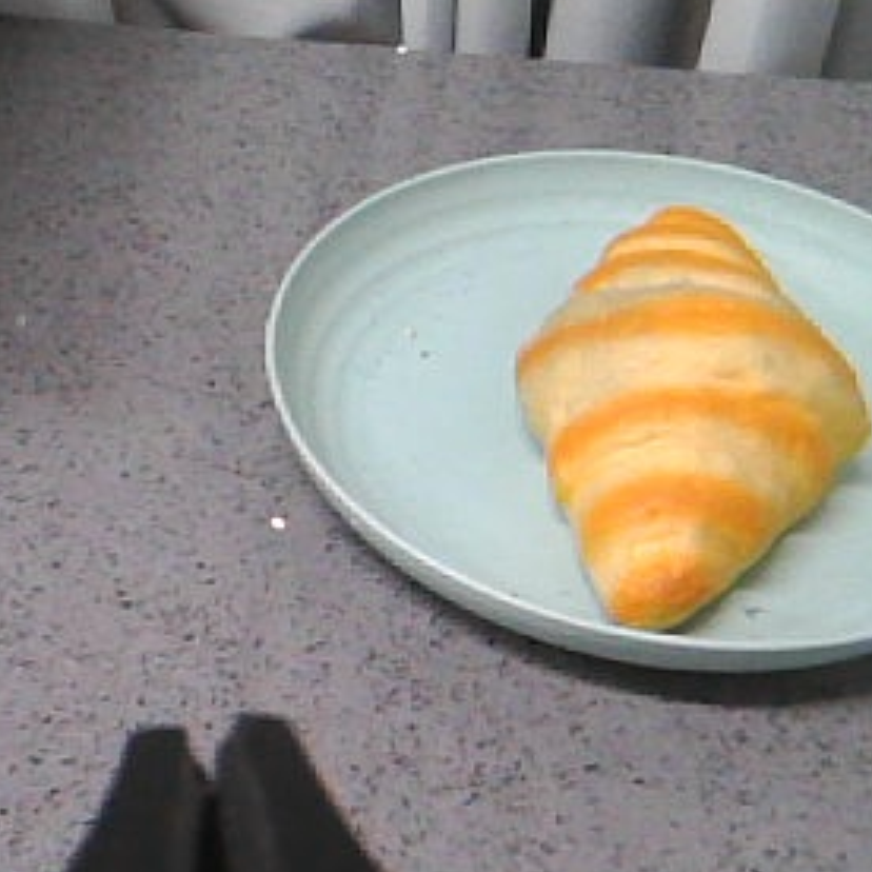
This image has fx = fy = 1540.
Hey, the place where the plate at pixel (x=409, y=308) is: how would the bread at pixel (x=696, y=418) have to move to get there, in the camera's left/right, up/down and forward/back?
Left by 5.6 cm, up by 3.3 cm, forward by 9.4 cm.

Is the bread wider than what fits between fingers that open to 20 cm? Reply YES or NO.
NO.

